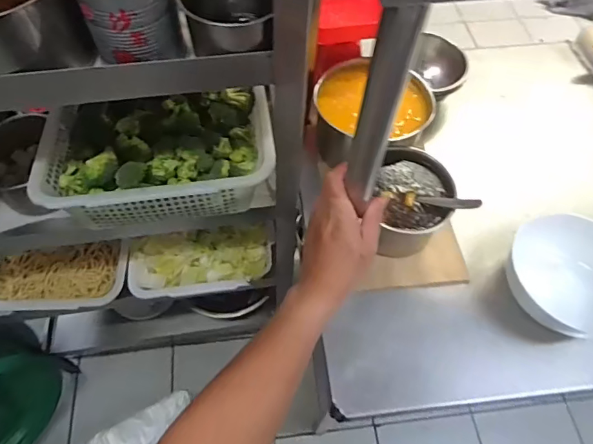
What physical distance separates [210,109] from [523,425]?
125.2cm

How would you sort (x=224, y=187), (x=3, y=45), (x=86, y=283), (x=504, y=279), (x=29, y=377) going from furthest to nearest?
(x=29, y=377), (x=86, y=283), (x=504, y=279), (x=224, y=187), (x=3, y=45)

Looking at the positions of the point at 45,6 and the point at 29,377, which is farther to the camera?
the point at 29,377

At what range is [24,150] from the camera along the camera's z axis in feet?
2.580

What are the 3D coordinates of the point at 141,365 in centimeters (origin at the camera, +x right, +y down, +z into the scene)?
(-46.0, 41.4, 138.0)

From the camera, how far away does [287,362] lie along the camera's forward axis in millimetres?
452

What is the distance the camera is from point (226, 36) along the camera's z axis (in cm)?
46.9

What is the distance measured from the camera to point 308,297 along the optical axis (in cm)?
46.7

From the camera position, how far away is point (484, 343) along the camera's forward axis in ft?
2.385

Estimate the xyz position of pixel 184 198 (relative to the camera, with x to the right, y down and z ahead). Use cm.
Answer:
(-16.1, -3.7, 64.4)

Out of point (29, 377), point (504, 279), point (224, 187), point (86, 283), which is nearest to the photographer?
point (224, 187)

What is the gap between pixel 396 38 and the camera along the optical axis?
0.997ft

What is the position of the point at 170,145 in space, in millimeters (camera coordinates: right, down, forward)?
(-201, -124, 707)

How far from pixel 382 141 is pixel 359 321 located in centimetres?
42.0

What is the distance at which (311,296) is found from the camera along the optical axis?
0.467m

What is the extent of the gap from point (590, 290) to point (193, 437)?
588 mm

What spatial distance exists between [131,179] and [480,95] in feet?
2.277

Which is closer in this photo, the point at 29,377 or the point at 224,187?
the point at 224,187

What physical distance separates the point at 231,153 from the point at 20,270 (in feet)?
1.895

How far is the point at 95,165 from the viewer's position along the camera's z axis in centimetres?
64.1

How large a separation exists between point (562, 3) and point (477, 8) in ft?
1.303

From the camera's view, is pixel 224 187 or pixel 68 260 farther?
pixel 68 260

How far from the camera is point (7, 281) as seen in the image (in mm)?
956
